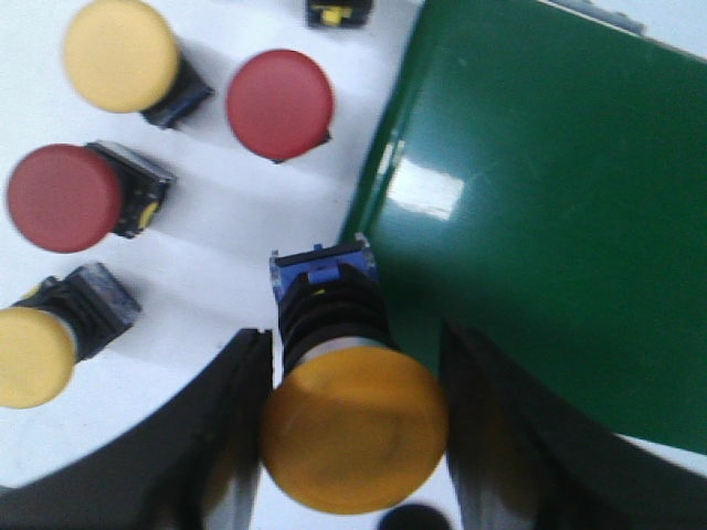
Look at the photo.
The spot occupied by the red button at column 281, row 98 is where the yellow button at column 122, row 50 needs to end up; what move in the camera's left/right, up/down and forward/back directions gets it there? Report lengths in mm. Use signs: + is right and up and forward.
[+52, -14, +6]
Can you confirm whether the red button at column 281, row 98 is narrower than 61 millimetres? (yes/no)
yes
